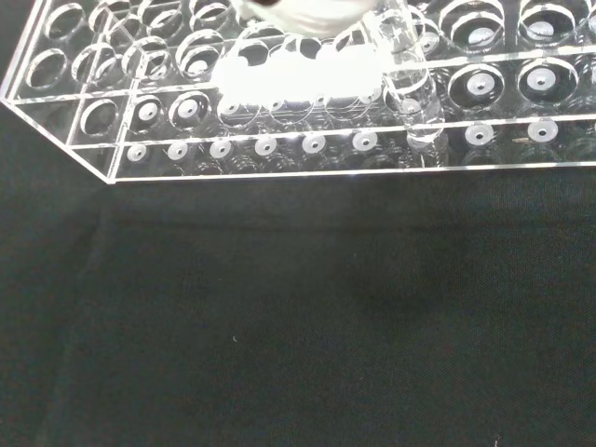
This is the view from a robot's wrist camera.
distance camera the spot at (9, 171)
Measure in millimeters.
316
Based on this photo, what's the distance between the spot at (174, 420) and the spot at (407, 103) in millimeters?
154
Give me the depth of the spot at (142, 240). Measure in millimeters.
269
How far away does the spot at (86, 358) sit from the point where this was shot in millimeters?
252
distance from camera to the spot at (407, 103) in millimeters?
215
